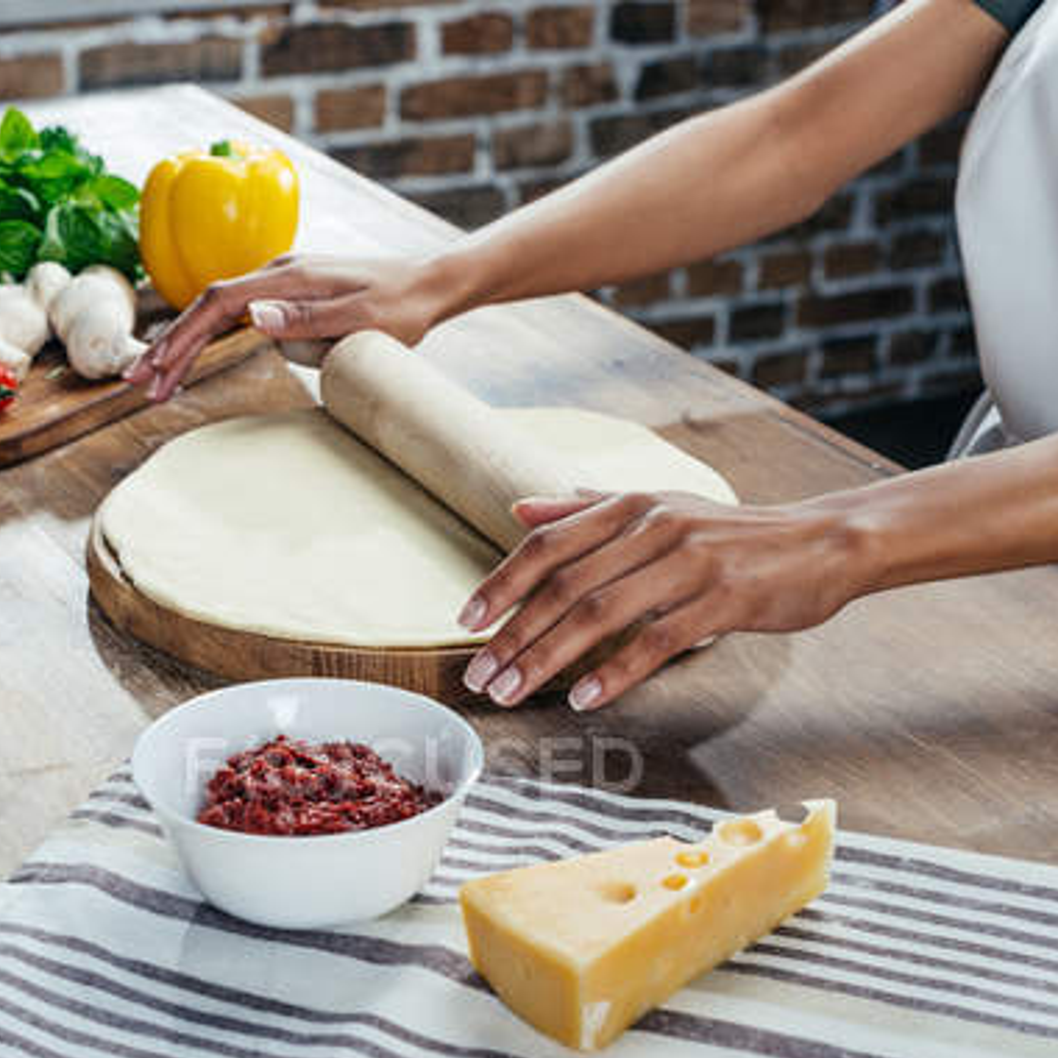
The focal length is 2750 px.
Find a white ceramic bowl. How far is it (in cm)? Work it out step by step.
Position in the image: (307, 858)
Edge pixels: (146, 800), (463, 794)
Size in pixels = √((463 − 146)² + (800 − 794)²) = 317 px
Physical size ≈ 12.0 cm
Distance from the camera = focal length × physical size ÷ size in pixels = 2750 × 12.0 ÷ 317 = 104.1 cm
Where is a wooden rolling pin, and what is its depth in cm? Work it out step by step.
Position in the image: (438, 432)
Edge pixels: (327, 354), (569, 494)
Size in pixels = √((569 − 327)² + (494 − 354)²) = 280 px
Physical size ≈ 13.3 cm
Distance from the camera = focal length × physical size ÷ size in pixels = 2750 × 13.3 ÷ 280 = 130.6 cm
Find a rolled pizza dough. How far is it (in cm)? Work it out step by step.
Position in the image: (341, 524)
Edge pixels: (112, 547), (719, 480)
Size in pixels = √((719 − 112)² + (547 − 480)²) = 611 px
Physical size ≈ 28.6 cm
Distance from the camera = focal length × physical size ÷ size in pixels = 2750 × 28.6 ÷ 611 = 128.7 cm
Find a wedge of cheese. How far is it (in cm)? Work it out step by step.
Position in the image: (638, 920)
Edge pixels: (485, 975), (833, 847)
Size in pixels = √((833 − 485)² + (975 − 847)²) = 371 px
Physical size ≈ 13.2 cm
Distance from the camera = focal length × physical size ÷ size in pixels = 2750 × 13.2 ÷ 371 = 97.8 cm
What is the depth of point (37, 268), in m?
1.555
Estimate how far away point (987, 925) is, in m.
1.019
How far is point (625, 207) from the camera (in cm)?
155.2
